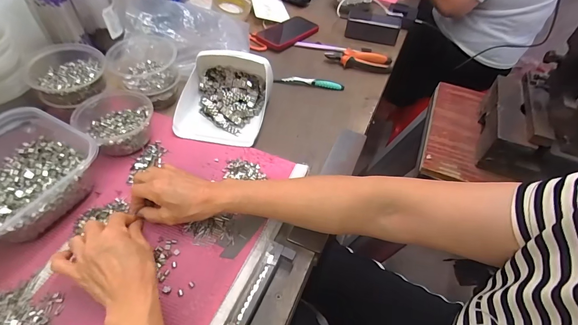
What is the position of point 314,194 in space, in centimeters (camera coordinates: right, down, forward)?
(3.1, 3.9, 38.7)

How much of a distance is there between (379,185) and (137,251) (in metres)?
0.290

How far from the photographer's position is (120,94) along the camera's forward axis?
532 mm

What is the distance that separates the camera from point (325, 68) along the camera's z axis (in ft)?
2.357

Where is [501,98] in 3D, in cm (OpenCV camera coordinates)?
(40.0, -12.0, 59.2)

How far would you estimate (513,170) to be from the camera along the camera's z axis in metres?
0.567

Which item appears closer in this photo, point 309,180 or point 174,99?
point 309,180

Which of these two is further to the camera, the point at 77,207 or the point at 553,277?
the point at 77,207

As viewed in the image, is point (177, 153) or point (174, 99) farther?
point (174, 99)

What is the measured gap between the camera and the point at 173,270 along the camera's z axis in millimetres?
396

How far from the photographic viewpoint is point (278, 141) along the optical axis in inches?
21.78

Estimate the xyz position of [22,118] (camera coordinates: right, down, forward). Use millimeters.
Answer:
(-383, -64, 450)

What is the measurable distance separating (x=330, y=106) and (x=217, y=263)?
384 mm

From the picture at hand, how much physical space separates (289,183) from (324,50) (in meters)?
0.459

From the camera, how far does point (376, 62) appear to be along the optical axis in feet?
2.338

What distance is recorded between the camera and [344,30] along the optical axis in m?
0.805

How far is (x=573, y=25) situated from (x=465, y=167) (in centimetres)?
174.5

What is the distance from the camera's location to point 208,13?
702 mm

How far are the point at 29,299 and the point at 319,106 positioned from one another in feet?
1.733

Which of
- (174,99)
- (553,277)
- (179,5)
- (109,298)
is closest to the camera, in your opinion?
(553,277)

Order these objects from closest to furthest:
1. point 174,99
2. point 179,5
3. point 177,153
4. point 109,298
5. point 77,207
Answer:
point 109,298 → point 77,207 → point 177,153 → point 174,99 → point 179,5

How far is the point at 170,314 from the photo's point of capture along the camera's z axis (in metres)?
0.364

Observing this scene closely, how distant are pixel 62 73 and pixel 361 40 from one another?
25.36 inches
